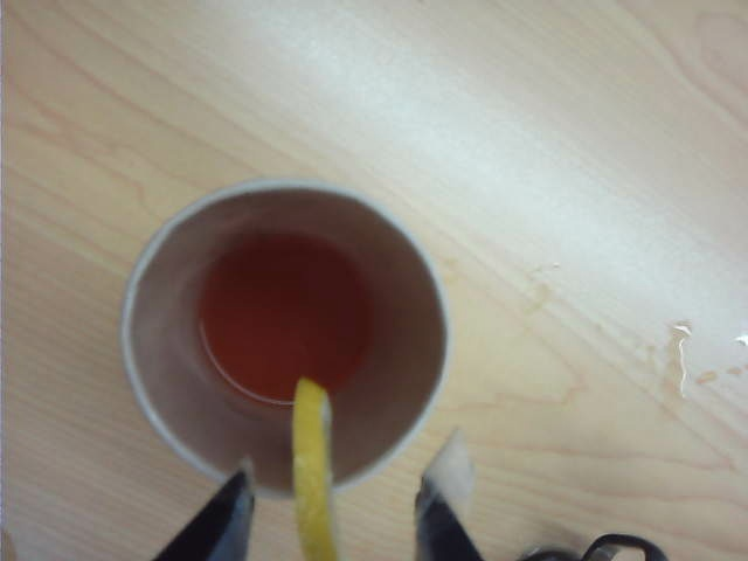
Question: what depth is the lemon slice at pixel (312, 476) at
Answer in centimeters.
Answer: 10.3 cm

